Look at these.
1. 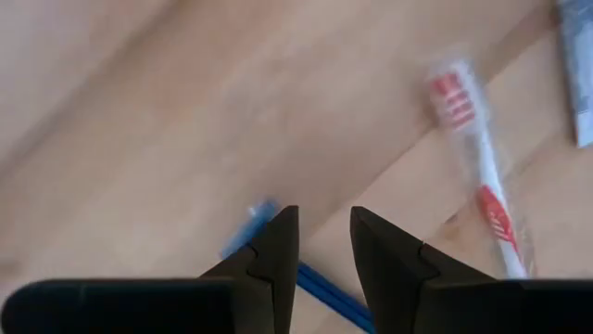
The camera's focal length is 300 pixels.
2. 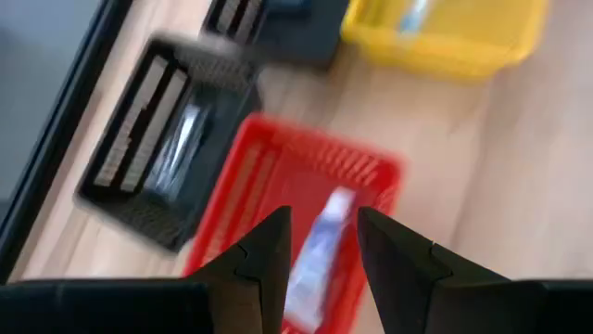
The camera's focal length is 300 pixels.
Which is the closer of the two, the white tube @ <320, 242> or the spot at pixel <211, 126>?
white tube @ <320, 242>
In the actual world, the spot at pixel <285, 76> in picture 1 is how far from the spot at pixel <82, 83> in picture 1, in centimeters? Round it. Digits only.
10
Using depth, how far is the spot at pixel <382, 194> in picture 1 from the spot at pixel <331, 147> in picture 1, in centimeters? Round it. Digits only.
4
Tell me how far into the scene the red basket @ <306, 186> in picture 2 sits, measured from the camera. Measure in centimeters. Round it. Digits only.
25
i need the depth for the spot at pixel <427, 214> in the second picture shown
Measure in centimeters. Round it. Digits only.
22
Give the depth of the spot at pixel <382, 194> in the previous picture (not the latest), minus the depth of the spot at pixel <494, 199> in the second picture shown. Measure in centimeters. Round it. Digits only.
-4
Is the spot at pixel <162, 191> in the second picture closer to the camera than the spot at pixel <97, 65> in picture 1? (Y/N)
N.
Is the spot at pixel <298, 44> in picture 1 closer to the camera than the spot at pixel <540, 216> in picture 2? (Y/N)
Y.
